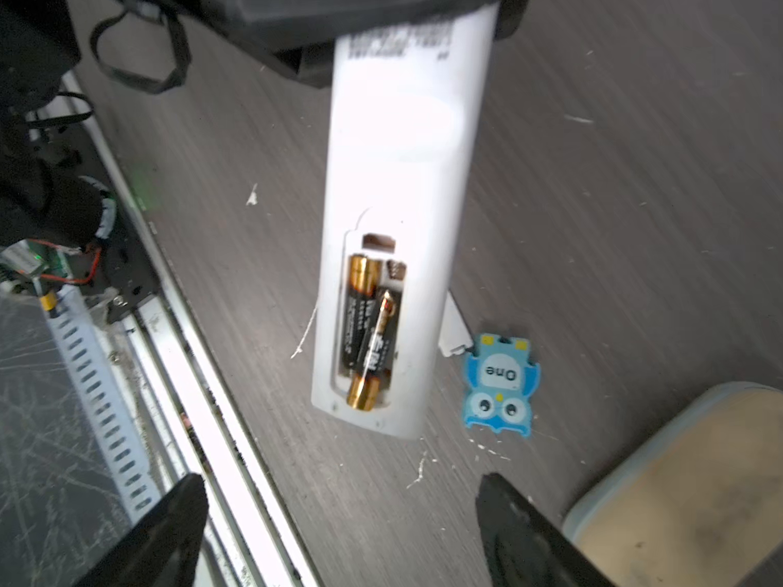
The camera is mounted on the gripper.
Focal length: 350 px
Which side of the tan oblong case at x=707, y=489 would you tap to send it toward the middle of the picture, left or right?
Right

If the two objects were actually the same size, which would look bigger in the image, the blue owl block at x=501, y=388 or the white remote control at x=406, y=141?
The white remote control

